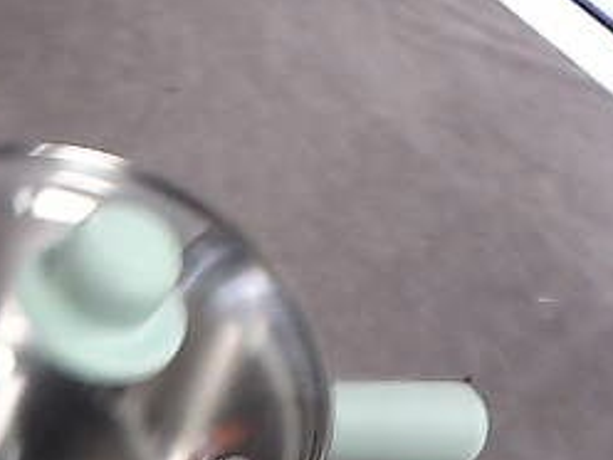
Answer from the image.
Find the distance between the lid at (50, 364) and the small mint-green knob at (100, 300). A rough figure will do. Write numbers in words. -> Twenty-two millimetres.
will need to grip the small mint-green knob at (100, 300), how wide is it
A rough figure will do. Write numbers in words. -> Forty-three millimetres.
